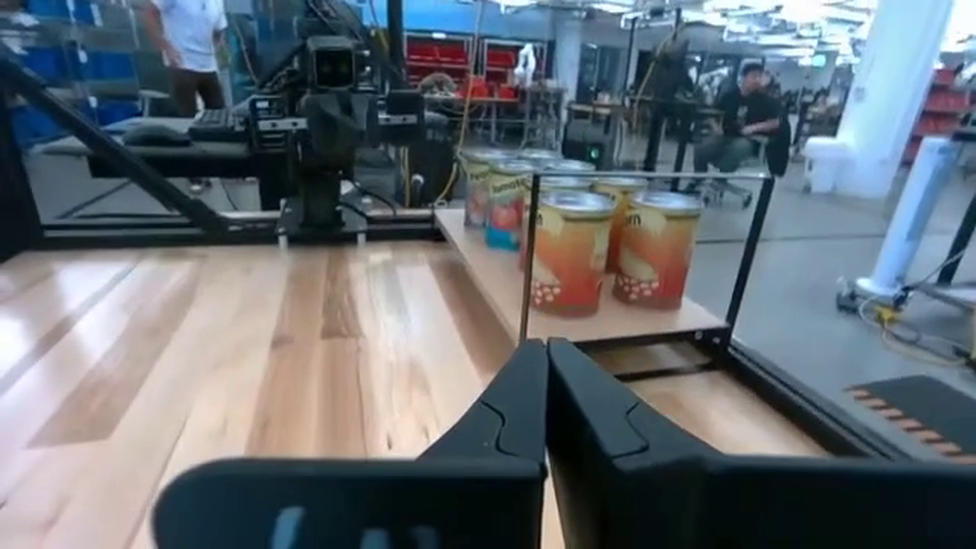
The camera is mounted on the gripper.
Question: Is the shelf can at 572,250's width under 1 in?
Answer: no

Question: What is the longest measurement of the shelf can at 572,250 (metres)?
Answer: 0.111

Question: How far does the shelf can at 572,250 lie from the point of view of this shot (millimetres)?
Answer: 414

